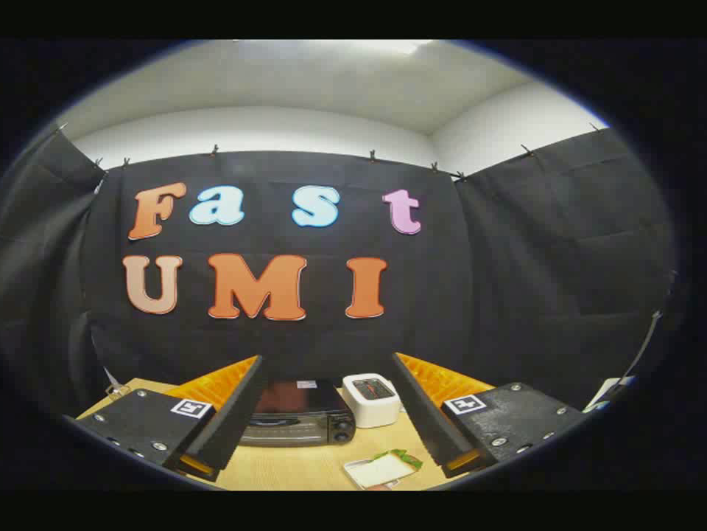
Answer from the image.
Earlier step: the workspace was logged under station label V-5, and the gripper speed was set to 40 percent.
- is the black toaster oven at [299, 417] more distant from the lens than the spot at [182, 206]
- No.
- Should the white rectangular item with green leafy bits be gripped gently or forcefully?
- Gently
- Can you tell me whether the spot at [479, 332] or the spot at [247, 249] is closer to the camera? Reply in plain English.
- the spot at [247, 249]
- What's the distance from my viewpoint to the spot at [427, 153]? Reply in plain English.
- Depth: 1195 mm.
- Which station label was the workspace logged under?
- Station V-5
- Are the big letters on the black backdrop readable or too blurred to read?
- Readable
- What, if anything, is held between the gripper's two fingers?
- Nothing
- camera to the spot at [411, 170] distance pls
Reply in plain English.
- Roughly 912 mm from the viewpoint.
